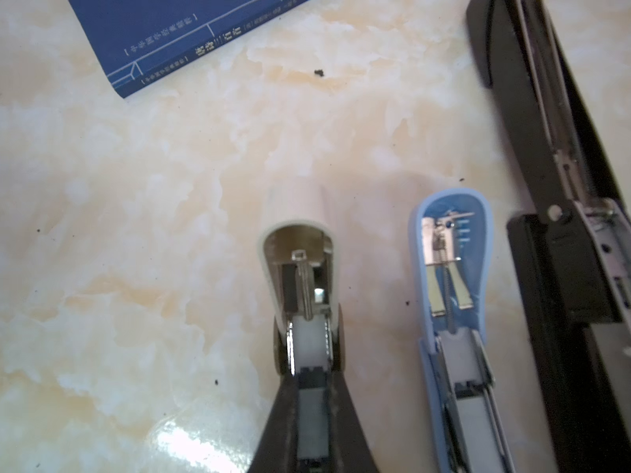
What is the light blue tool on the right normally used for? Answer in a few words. Stapling papers together
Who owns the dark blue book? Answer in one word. Unknown
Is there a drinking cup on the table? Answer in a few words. No, there's no cup.
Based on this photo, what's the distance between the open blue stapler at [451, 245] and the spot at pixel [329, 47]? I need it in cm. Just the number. 14.0
